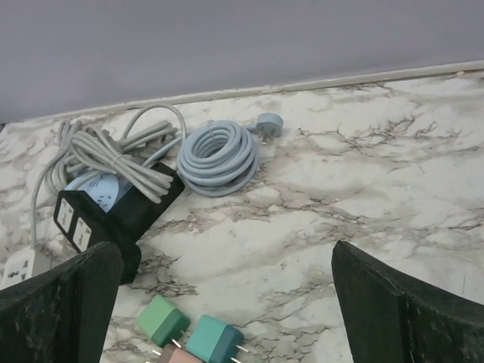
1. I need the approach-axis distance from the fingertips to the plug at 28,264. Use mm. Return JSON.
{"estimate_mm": 169}
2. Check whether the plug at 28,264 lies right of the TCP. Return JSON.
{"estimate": false}
